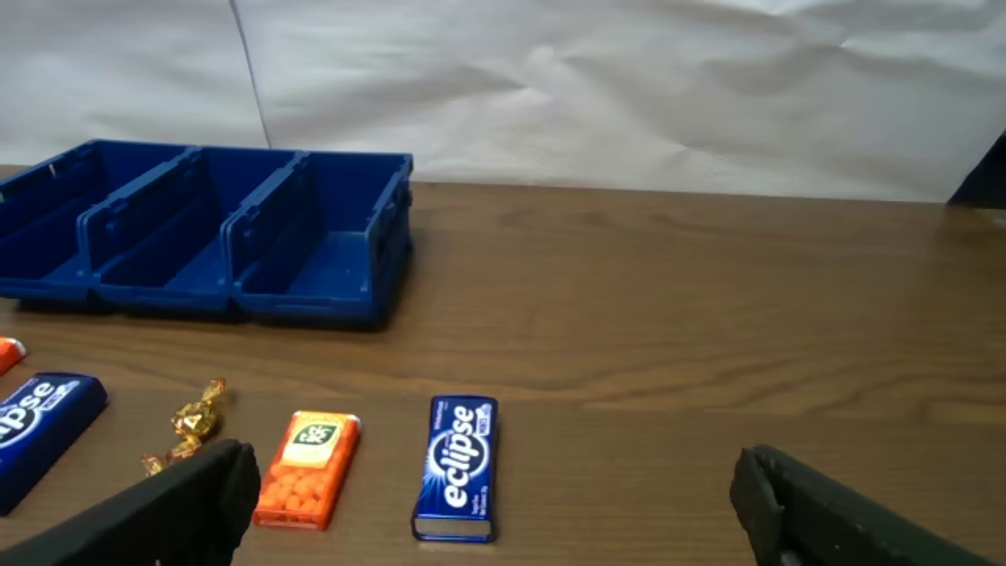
Physically, the orange box at (312, 458) is about 6 centimetres in length.
To fit around the orange box at (312, 458), the fingers should spread 4 centimetres.
Of the two, the blue tray at (151, 227) and the blue box at (451, 516), the farther is the blue tray.
